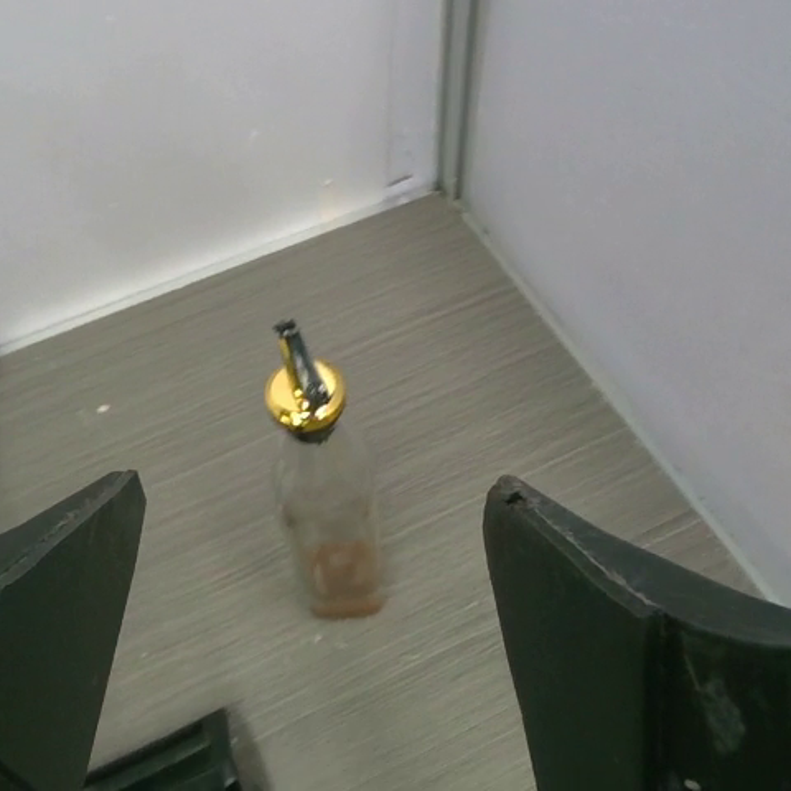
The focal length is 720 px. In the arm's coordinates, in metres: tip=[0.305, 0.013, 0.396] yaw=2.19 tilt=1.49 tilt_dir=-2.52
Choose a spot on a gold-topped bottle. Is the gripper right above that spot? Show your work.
Gold-topped bottle: at (322, 478)
Spot straight below the gripper: (380, 768)
Offset right in the picture ≈ -0.015 m
Offset up in the picture ≈ 0.101 m
Picture right, in the arm's axes = (cos(yaw), sin(yaw)) = (cos(2.19), sin(2.19)) = (-0.580, 0.814)
Picture up, in the arm's axes = (-sin(yaw), cos(yaw)) = (-0.814, -0.580)
Move = offset right × picture right + offset up × picture up = -0.015 × (-0.580, 0.814) + 0.101 × (-0.814, -0.580) = (-0.074, -0.071) m
New position = tip + move = (0.305, 0.013) + (-0.074, -0.071) = (0.231, -0.058) m
Length of the move = √((-0.074)² + (-0.071)²) = 0.103 m
Lined up (within 0.02 m)? 0.103 ≥ 0.02, so no
